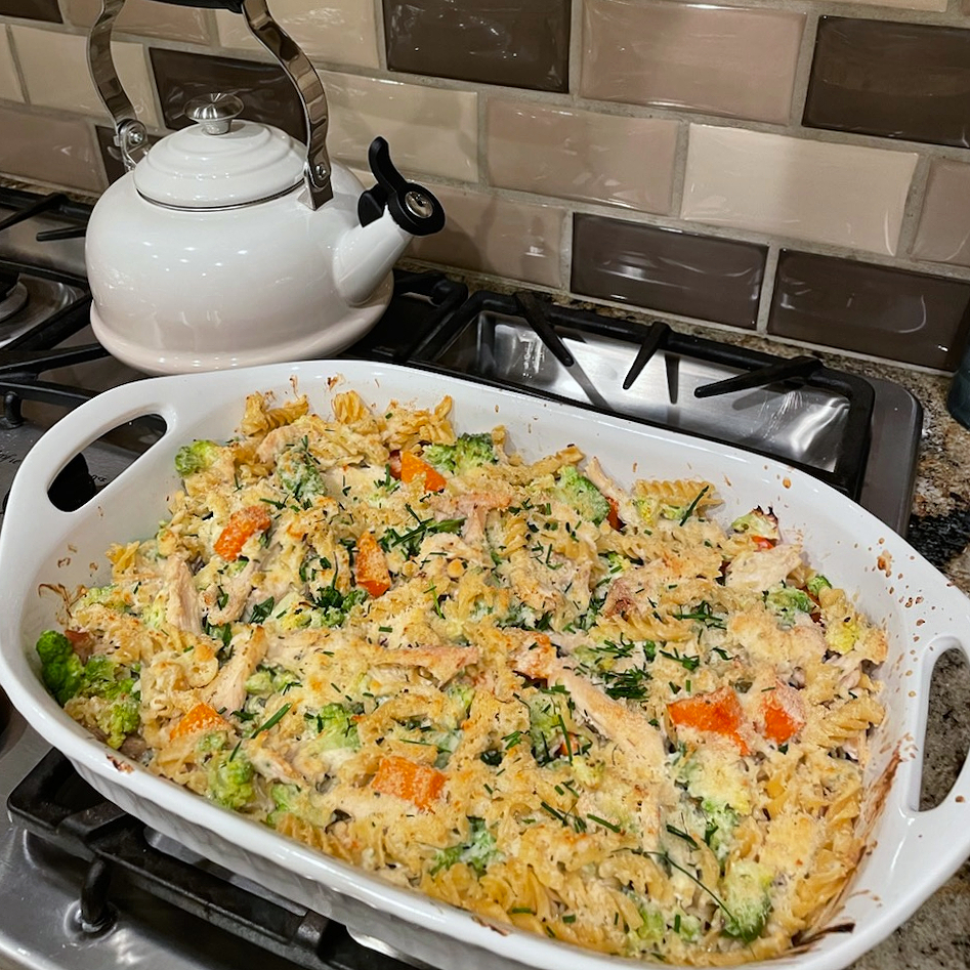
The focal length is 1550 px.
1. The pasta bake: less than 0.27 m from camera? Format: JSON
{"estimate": false}
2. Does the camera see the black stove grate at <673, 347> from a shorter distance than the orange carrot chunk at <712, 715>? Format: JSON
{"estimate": false}
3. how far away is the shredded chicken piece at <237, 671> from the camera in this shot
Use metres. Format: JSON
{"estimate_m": 0.618}
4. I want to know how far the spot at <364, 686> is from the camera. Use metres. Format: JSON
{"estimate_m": 0.614}
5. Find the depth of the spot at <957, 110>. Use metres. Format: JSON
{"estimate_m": 0.723}
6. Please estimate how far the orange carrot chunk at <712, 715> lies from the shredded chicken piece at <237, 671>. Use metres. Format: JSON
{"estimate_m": 0.188}
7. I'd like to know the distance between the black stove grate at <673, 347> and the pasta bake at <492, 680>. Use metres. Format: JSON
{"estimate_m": 0.252}
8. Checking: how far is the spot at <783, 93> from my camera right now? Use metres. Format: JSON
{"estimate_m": 0.752}
